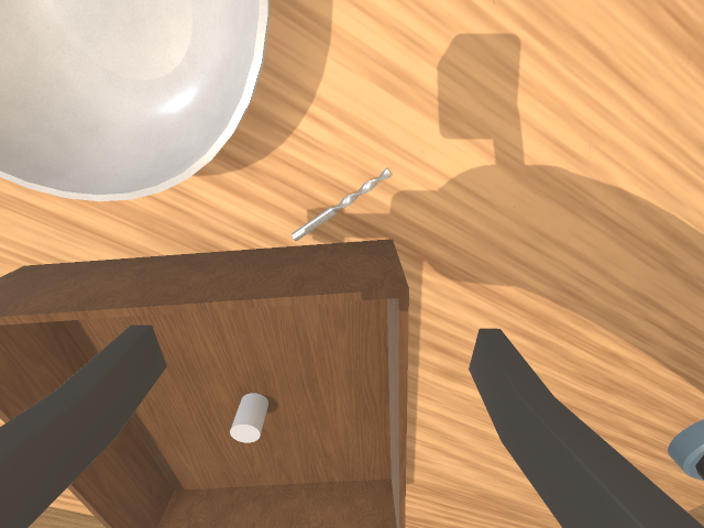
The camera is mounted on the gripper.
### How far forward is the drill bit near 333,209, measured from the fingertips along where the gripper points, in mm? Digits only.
117

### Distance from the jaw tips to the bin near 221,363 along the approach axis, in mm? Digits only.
120

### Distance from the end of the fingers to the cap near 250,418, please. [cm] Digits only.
20.7

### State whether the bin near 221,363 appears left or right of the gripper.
left

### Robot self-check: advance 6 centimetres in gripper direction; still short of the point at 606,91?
Yes

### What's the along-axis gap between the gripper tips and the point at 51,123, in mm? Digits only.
95

